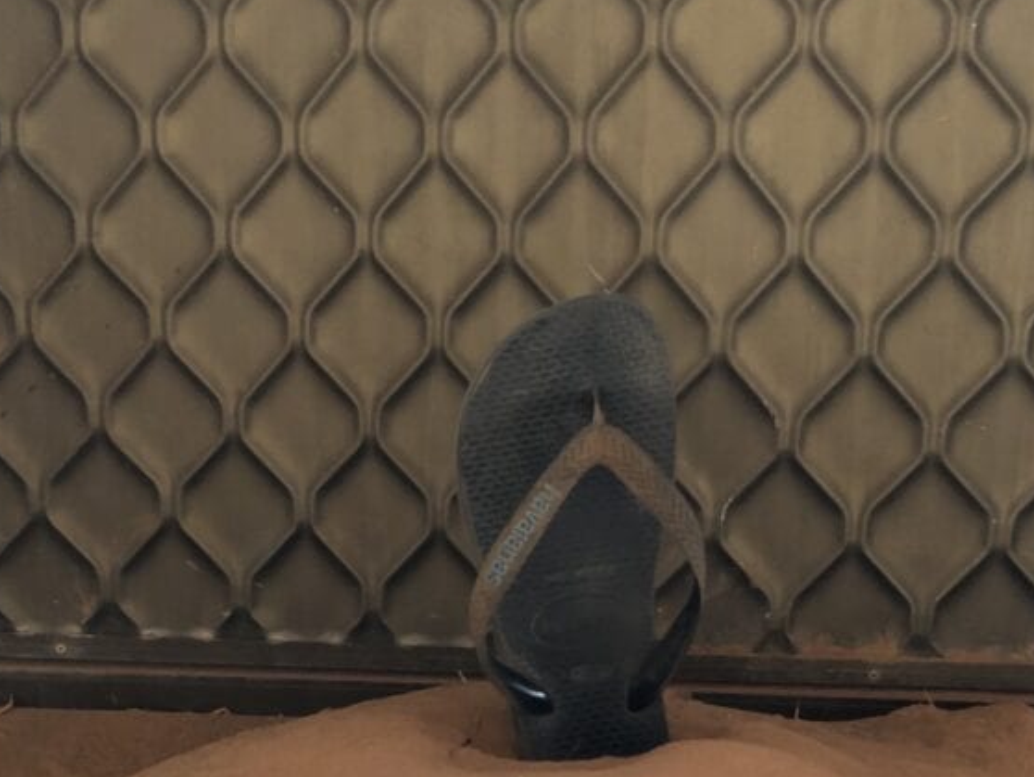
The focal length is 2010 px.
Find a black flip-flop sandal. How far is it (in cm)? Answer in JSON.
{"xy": [579, 527], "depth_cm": 91.7}
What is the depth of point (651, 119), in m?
1.12
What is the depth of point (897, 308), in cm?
113.7
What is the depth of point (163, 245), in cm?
116.2
